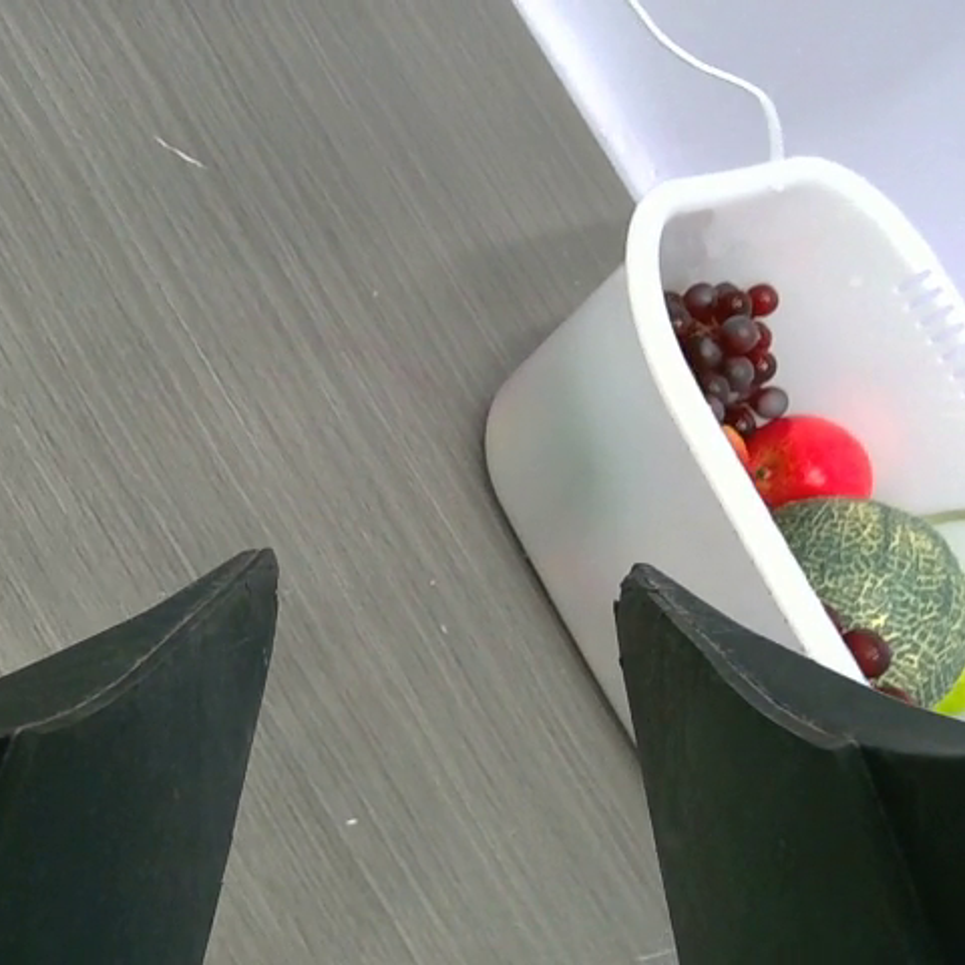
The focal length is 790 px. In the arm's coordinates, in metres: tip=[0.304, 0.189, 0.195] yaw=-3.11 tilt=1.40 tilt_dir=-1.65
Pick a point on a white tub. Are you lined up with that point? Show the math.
White tub: at (606, 463)
Where the gripper would land if lowered vertically: (182, 727)
Gap right in the picture ~ 0.123 m
Gap up in the picture ~ 0.099 m
Picture right, in the arm's axes = (cos(yaw), sin(yaw)) = (cos(-3.11), sin(-3.11)) = (-1.000, -0.032)
Picture up, in the arm's axes = (-sin(yaw), cos(yaw)) = (0.032, -1.000)
Move = gap right * picture right + gap up * picture up = 0.123 * (-1.000, -0.032) + 0.099 * (0.032, -1.000) = (-0.120, -0.103) m
Goal = tip + move = (0.304, 0.189) + (-0.120, -0.103) = (0.184, 0.086) m
Length of the move = sqrt((-0.120)**2 + (-0.103)**2) = 0.158 m
Lined up (within 0.02 m)? 0.158 >= 0.02, so no
